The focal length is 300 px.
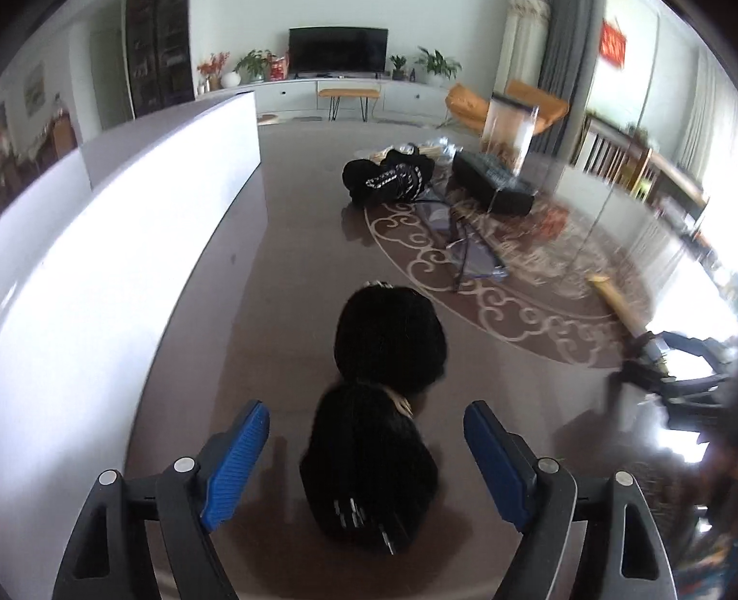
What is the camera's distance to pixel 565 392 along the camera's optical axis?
0.151m

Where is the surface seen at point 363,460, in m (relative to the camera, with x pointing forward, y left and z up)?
(0.092, 0.002, -0.055)

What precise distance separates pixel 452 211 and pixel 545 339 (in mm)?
156

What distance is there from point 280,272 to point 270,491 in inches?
5.50

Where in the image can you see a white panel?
(107, 233)

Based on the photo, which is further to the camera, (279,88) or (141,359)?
(279,88)

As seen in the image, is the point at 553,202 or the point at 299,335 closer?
the point at 299,335

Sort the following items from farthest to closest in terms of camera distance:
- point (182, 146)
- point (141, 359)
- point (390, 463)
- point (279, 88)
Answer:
point (279, 88), point (182, 146), point (141, 359), point (390, 463)

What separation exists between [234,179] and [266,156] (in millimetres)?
114

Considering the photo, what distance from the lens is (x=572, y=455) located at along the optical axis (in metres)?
0.123

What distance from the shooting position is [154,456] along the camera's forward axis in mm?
107

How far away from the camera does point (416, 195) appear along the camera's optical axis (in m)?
0.275

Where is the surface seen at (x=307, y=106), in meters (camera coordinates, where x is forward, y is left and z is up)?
(2.240, 0.543, 1.766)

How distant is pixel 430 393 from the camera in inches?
5.79

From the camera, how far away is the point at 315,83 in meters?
2.092

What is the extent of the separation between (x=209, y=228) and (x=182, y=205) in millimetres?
50

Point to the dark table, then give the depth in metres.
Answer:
[256,329], 0.166 metres

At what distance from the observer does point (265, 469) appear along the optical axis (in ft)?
0.374

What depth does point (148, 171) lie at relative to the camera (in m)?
0.120
